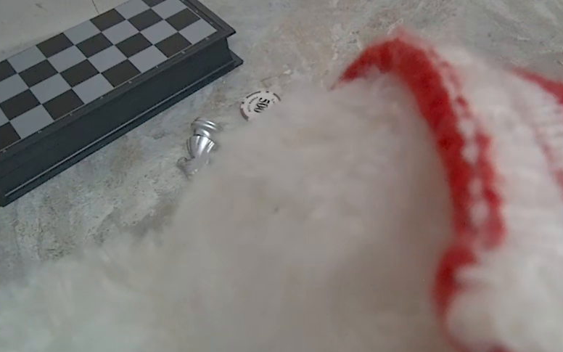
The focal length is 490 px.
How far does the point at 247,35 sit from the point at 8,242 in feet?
0.95

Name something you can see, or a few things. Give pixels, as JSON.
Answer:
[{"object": "teddy bear", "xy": [227, 313]}]

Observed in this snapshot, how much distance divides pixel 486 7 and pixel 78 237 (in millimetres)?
473

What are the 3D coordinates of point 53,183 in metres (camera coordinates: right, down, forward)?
(-0.190, 0.006, 0.468)

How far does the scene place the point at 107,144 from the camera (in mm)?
488

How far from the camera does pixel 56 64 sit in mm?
506

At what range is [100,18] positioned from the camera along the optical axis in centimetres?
54.4

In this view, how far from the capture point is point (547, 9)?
0.52 meters

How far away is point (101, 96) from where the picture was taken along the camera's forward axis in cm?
47.0

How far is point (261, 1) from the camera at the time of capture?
594mm

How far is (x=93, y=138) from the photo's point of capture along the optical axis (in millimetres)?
482

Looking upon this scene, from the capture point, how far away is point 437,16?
0.54 m

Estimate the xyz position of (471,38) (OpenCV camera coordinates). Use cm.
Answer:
(21.1, -14.1, 50.6)
